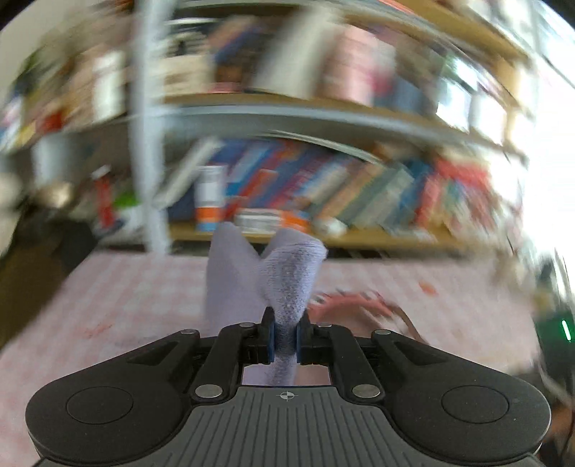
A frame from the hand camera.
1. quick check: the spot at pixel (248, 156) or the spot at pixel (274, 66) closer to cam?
the spot at pixel (274, 66)
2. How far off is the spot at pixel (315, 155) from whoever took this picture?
55.3 centimetres
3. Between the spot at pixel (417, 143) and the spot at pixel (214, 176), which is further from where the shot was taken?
the spot at pixel (417, 143)
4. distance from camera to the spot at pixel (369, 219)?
62.3 centimetres
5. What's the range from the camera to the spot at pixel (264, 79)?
42.3 centimetres
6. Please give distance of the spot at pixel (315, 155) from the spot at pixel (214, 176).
21.8 centimetres
